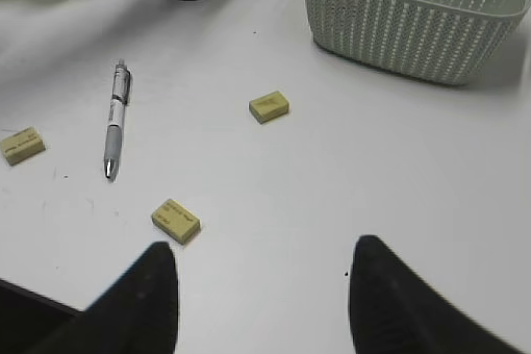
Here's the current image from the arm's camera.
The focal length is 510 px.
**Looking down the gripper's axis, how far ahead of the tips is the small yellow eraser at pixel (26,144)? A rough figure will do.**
About 30 cm

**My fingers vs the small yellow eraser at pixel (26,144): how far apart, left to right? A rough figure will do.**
19 cm to the left

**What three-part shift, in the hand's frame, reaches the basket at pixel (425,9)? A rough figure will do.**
14 cm to the right, 2 cm up and 35 cm forward

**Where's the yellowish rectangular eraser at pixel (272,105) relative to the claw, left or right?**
Right

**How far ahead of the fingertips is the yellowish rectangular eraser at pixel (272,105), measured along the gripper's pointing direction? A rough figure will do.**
About 34 cm

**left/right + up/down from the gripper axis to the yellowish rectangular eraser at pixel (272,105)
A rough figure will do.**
1 cm to the right and 6 cm down

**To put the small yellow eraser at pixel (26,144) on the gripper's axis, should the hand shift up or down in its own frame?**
Down

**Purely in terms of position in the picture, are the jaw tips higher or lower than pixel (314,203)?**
Lower

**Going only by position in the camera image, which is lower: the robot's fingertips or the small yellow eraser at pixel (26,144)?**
The robot's fingertips

